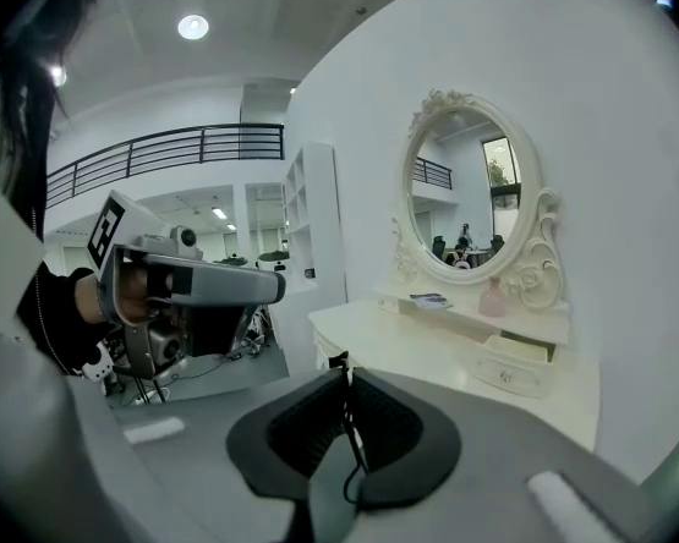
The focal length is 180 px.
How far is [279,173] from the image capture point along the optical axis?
127.31 inches

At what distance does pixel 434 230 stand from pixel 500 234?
0.266 meters

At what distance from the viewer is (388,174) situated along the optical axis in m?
0.866

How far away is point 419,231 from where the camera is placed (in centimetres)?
75.0

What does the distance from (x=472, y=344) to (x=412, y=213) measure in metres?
0.567

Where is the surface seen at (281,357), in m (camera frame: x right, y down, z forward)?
(-0.606, 0.895, 1.782)

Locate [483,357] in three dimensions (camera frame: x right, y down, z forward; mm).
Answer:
(301, 181, 302)

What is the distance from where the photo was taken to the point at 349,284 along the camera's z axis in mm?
1487

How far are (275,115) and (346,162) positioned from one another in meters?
3.538

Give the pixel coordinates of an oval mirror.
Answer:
[472,197]

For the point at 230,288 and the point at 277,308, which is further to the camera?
the point at 277,308

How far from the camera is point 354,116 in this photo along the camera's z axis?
3.377ft

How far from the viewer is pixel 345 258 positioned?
4.869 ft

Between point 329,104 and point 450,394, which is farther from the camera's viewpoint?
point 329,104

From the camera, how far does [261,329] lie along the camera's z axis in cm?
206.8

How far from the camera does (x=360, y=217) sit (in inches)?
46.75

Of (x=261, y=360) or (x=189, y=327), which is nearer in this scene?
(x=189, y=327)

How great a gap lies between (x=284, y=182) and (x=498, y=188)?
2.053 metres
